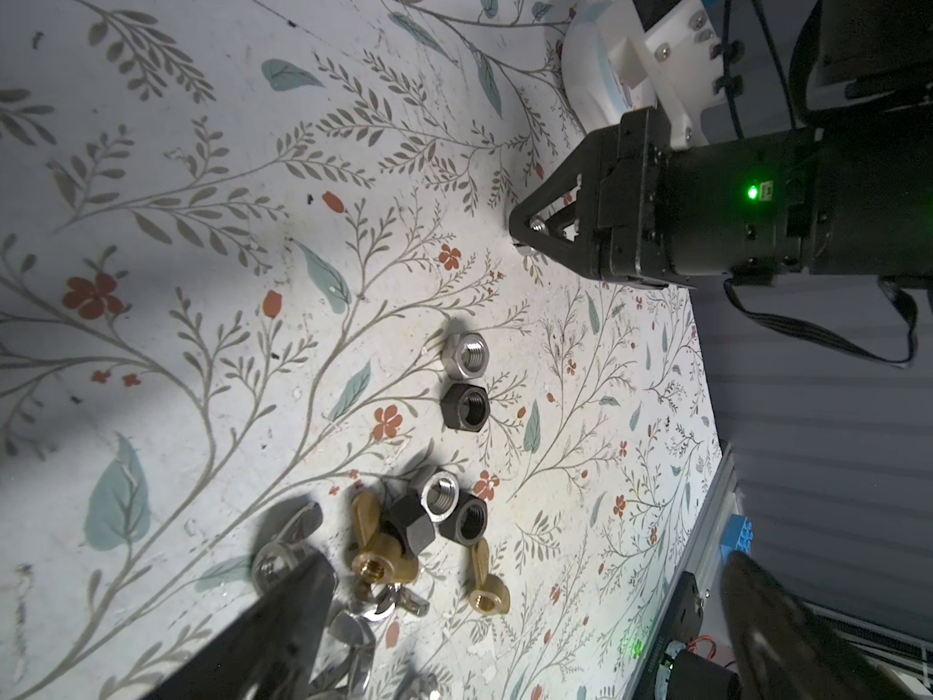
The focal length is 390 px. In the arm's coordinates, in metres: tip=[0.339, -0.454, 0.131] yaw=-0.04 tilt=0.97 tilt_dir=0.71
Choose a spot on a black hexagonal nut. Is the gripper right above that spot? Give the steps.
Black hexagonal nut: at (413, 527)
Spot straight below the gripper: (329, 503)
Error right in the picture: about 0.027 m
Error up in the picture: about -0.011 m
Picture right, in the arm's axes = (cos(yaw), sin(yaw)) = (cos(-0.04), sin(-0.04)) = (0.999, -0.040)
Picture up, in the arm's axes = (-sin(yaw), cos(yaw)) = (0.040, 0.999)
Move = error right * picture right + error up * picture up = 0.027 * (0.999, -0.040) + (-0.011) * (0.040, 0.999) = (0.027, -0.012) m
New position = tip + move = (0.339, -0.454) + (0.027, -0.012) = (0.366, -0.466) m
Length of the move = sqrt(0.027^2 + (-0.012)^2) = 0.030 m
Lined up (within 0.02 m)? 0.030 >= 0.02, so no
